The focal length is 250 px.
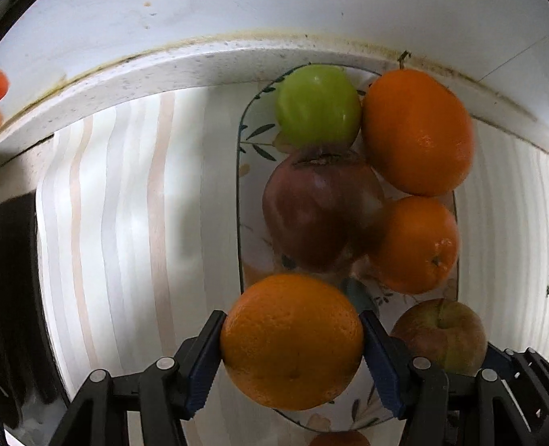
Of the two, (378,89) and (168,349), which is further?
(168,349)

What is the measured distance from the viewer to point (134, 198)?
164 mm

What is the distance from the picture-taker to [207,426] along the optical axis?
0.483 ft

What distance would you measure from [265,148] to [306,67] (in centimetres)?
5.9

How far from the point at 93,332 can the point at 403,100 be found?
0.895 ft

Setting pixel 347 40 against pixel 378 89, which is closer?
pixel 378 89

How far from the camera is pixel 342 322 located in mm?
85

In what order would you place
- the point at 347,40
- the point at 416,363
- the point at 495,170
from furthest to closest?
the point at 495,170
the point at 347,40
the point at 416,363

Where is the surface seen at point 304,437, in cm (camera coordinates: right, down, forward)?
(2.2, 18.1, 15.0)

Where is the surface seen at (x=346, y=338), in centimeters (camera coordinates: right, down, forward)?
(2.7, 4.3, 8.3)

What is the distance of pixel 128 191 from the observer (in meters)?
0.164

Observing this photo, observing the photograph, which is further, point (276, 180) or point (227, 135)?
point (227, 135)

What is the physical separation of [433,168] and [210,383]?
0.149 m

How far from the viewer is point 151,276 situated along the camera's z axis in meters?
0.159

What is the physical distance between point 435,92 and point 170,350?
0.241 meters

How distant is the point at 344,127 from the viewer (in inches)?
4.96

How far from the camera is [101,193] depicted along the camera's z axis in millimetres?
163

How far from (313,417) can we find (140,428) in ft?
0.534

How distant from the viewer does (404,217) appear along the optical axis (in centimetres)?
12.1

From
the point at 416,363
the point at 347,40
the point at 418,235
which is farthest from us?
the point at 347,40

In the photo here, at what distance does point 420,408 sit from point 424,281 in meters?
0.088

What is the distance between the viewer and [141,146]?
16.8 cm

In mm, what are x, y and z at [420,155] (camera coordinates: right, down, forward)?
(77, -38, 113)
